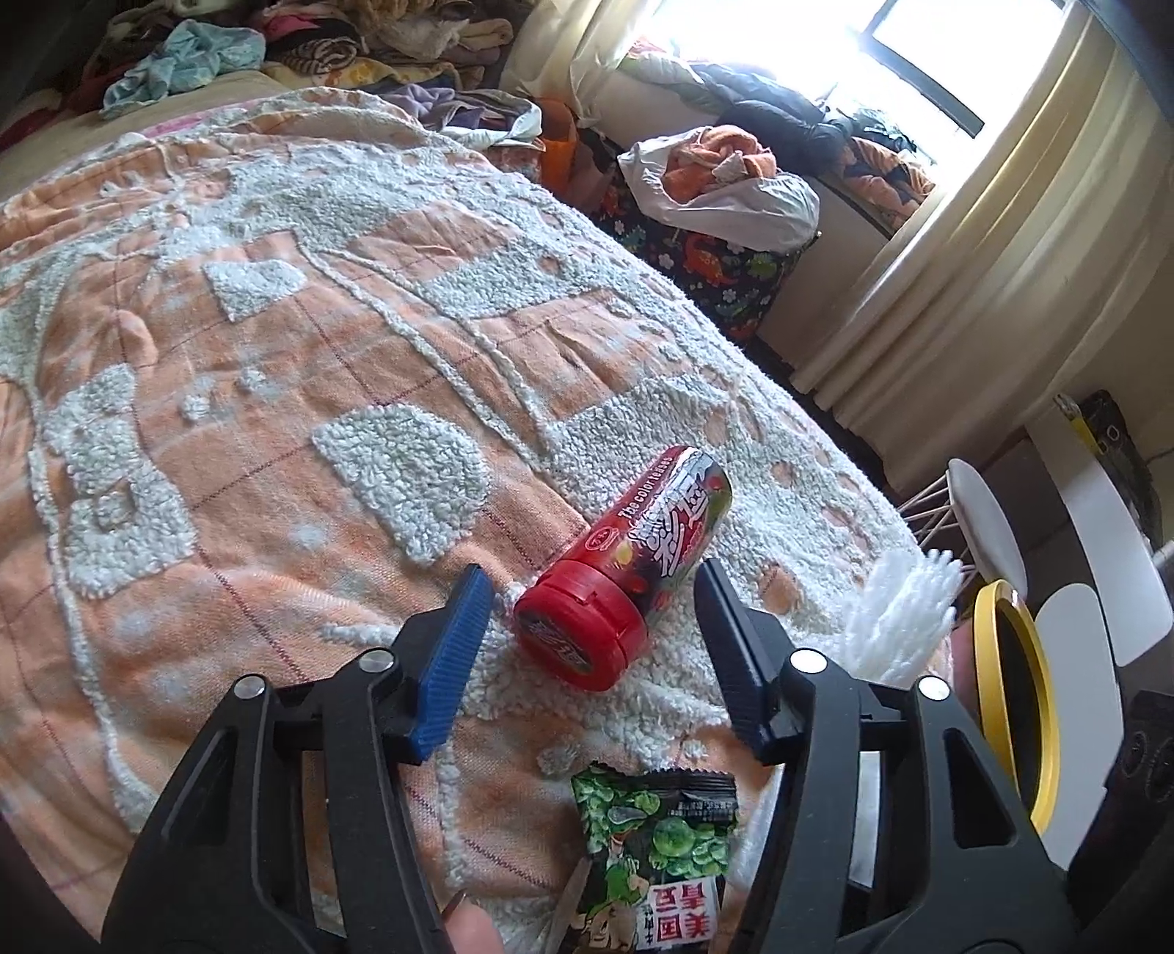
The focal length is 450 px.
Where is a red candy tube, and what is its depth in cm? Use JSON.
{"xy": [624, 579], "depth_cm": 11.5}
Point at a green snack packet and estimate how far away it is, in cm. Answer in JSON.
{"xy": [652, 843], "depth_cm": 8.8}
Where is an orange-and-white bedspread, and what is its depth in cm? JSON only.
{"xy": [293, 366], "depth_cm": 13.4}
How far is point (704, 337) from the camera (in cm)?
25.7
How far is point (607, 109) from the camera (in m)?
1.199
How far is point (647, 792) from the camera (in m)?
0.099
